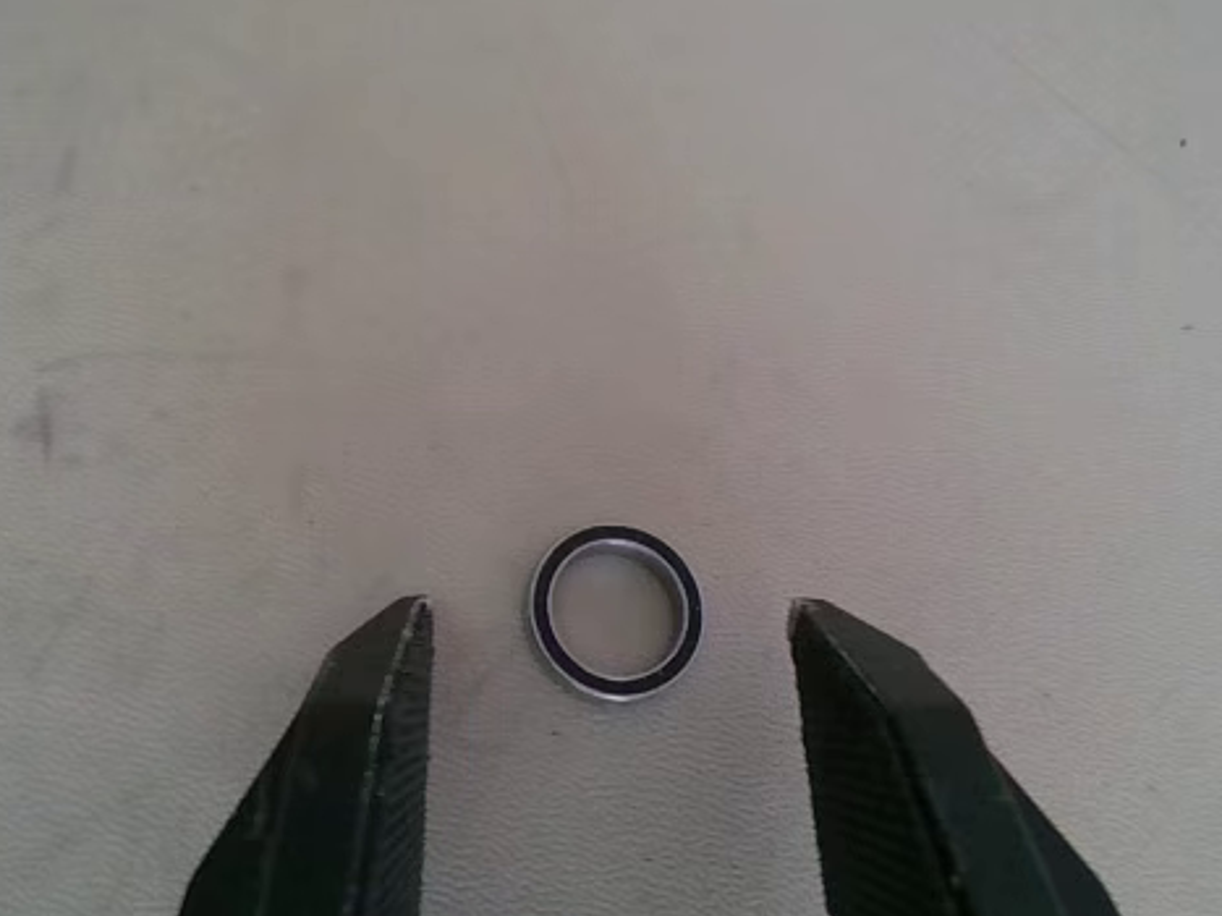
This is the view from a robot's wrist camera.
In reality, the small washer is 2 centimeters wide.
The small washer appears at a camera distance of 11 centimeters.
